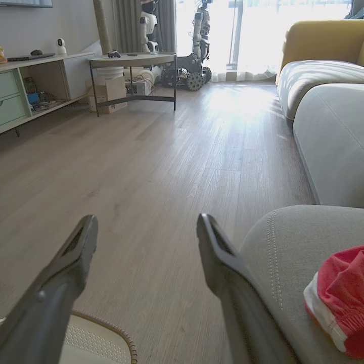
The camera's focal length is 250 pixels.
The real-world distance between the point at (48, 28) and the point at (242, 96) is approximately 1.95 m.
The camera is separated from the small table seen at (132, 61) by 1.94 m.
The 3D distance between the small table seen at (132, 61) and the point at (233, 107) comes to 0.96 m.
